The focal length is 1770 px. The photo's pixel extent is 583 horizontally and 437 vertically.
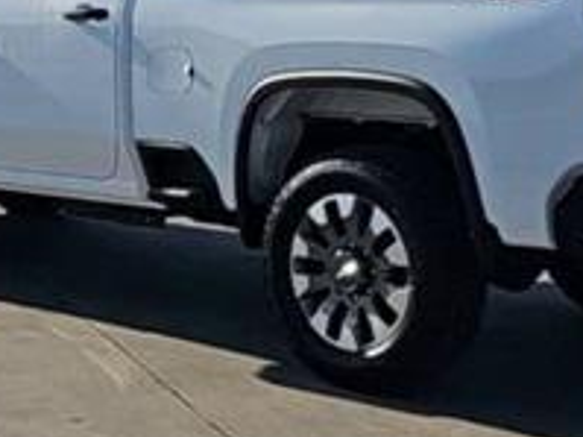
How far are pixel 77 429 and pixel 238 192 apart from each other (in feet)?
4.32

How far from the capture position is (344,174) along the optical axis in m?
6.32

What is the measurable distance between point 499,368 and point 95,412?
67.3 inches

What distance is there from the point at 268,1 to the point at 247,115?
45 centimetres

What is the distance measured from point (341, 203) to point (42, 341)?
1.54m

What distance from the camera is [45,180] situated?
759 cm

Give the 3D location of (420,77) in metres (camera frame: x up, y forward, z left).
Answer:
(0.48, 6.04, -0.44)

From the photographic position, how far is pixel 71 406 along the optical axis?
617cm

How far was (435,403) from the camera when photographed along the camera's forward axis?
635cm

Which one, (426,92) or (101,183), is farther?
(101,183)

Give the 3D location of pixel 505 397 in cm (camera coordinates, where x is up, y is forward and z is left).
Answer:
(-65, 648, -78)

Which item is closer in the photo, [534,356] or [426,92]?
[426,92]

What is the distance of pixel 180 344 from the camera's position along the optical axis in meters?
7.20

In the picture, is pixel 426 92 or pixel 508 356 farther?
pixel 508 356

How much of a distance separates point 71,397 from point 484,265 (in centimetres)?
153

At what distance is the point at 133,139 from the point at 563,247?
2.08 metres

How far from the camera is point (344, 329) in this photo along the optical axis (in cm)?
641

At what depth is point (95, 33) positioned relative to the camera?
7.21 m

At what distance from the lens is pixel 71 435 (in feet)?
19.0

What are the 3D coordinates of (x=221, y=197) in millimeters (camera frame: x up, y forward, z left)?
(81, 6885, 274)

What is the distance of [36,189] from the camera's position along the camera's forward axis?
7663 millimetres
